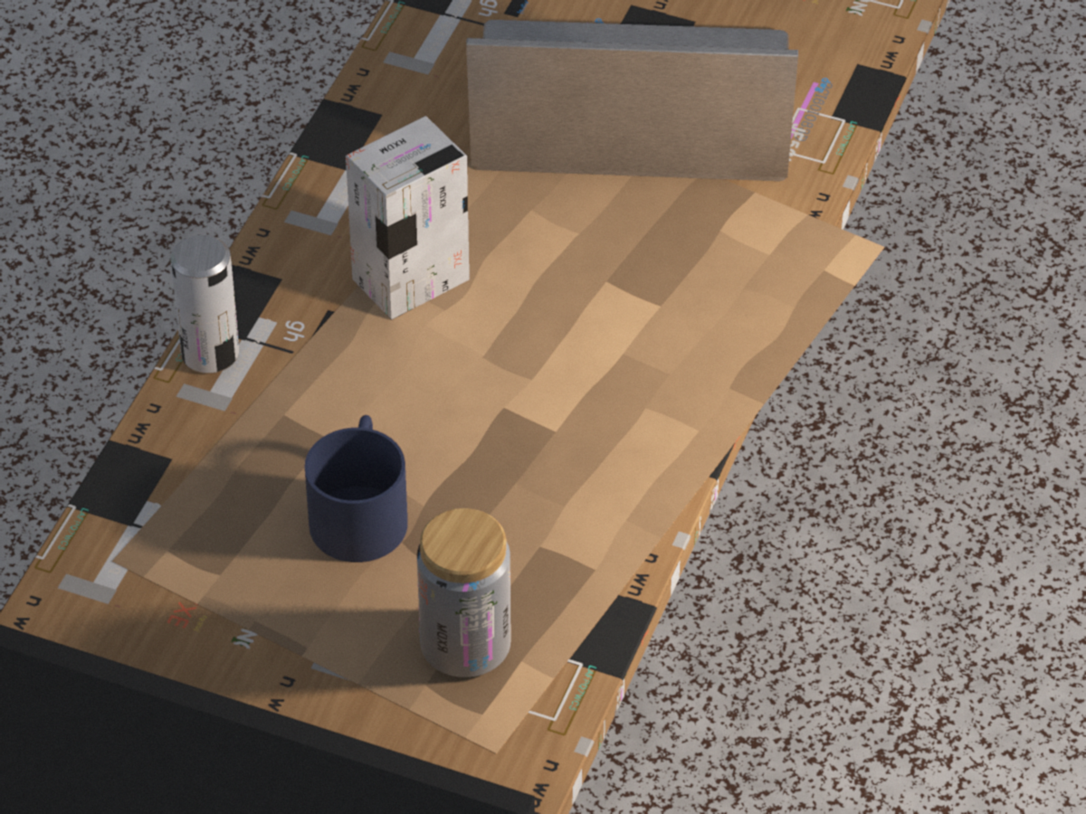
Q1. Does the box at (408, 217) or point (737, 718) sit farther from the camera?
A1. Point (737, 718).

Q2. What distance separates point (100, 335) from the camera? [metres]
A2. 4.29 m.

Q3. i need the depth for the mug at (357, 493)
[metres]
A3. 3.12 m.

